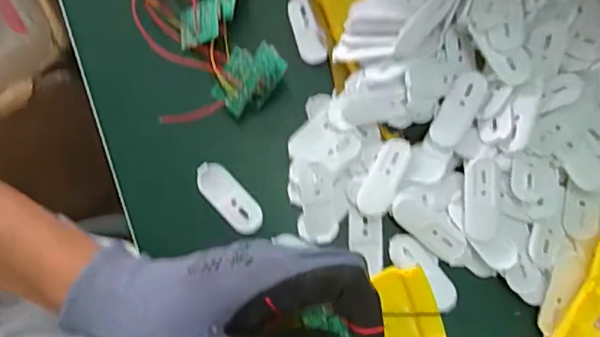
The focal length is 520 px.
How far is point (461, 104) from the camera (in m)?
0.304
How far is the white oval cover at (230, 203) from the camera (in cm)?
32.2
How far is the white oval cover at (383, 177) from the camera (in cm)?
31.1
